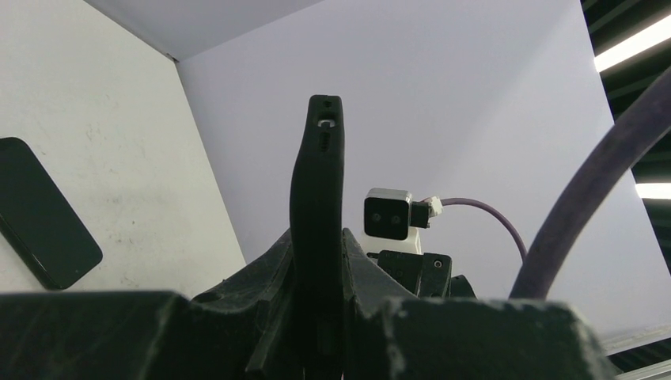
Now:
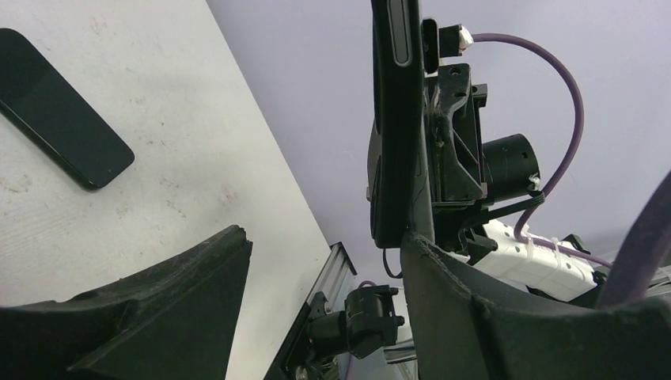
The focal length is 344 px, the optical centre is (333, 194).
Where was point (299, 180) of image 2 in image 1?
hidden
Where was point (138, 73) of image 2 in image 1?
[120, 174]
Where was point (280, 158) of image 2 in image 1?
[239, 256]
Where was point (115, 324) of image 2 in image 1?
on the gripper
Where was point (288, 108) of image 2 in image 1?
[252, 208]
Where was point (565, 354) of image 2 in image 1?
on the gripper
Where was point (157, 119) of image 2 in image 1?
[129, 218]
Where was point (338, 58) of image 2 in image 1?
hidden
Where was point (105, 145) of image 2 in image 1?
[77, 245]
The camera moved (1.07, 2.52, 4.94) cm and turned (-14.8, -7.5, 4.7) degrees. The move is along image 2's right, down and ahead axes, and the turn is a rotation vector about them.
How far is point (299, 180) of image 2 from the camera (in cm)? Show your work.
Same point in image 1: hidden, so can't triangulate
Estimated depth ≈ 79.6 cm
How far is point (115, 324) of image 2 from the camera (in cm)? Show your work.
Same point in image 1: it moves with the camera, so can't triangulate
Estimated depth ≈ 6.1 cm
